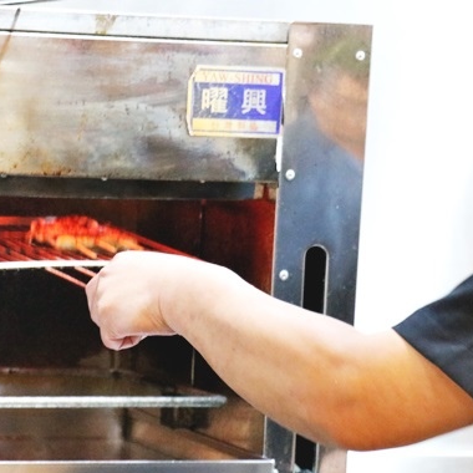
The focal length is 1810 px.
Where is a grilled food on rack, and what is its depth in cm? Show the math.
Pixel: (81, 235)
Opposite edges: (30, 228), (142, 247)
Size in pixels = √((142 - 30)² + (247 - 228)²) = 114 px
Actual size ≈ 12.7 cm
Depth = focal length × actual size / size in pixels = 1810 × 12.7 / 114 = 201.6 cm
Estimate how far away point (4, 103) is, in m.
1.79
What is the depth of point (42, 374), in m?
2.14
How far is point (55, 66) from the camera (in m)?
1.79
